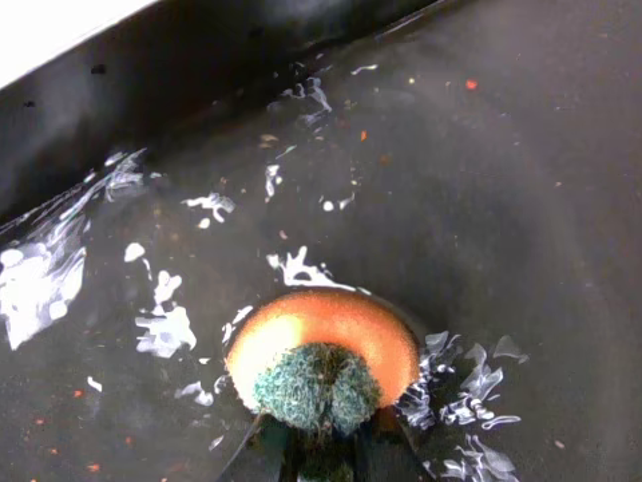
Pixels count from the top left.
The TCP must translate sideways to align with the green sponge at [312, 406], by 2 mm left.
